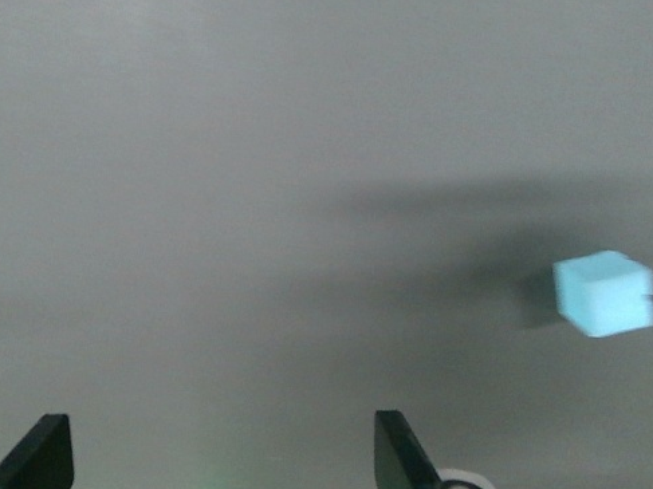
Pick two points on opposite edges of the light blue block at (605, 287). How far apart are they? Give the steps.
True size: about 8.7 cm
Edge pixels: (601, 253), (611, 334)
Apparent size = sqrt((611 - 601)^2 + (334 - 253)^2) = 82 px
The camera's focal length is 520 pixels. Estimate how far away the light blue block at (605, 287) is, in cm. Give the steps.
Depth = focal length * true size / apparent size = 520 * 8.7 / 82 = 55.2 cm
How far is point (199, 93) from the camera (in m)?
0.518
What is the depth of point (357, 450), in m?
0.639
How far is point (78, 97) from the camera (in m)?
0.525
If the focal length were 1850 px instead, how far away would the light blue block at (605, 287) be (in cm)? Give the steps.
Depth = focal length * true size / apparent size = 1850 * 8.7 / 82 = 196.3 cm
